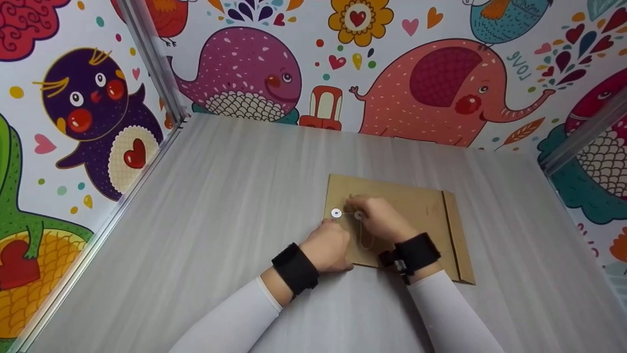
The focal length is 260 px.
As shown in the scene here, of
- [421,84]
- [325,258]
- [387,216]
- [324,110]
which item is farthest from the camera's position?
[324,110]

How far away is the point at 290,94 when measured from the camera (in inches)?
29.54

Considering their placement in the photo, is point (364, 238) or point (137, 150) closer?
point (364, 238)

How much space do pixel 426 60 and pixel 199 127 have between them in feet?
2.20

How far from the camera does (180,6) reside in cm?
60.6

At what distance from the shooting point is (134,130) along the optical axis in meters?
0.69

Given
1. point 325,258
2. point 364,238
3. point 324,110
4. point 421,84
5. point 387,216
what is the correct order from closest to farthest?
point 325,258
point 387,216
point 364,238
point 421,84
point 324,110

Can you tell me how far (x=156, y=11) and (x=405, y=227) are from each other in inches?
29.75

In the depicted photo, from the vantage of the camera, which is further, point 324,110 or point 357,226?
point 324,110

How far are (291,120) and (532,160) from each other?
0.76 metres

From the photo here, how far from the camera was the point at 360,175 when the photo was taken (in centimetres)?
71.1

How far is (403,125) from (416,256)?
1.452 ft

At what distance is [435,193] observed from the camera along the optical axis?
2.227 ft

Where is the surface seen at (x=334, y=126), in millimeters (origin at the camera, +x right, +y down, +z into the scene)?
(64, -146, 814)

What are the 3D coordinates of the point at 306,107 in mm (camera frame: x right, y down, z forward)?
(-23, -197, 779)

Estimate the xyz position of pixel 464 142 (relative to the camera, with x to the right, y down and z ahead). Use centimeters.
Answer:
(47.4, -9.3, 80.4)

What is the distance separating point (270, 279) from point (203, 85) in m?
0.61

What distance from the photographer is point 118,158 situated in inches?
25.40

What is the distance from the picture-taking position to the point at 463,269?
55.4 centimetres

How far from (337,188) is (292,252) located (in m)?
0.27

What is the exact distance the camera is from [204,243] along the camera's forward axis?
1.838 feet

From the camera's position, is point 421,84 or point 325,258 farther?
point 421,84

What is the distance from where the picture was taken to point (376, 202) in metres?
0.53
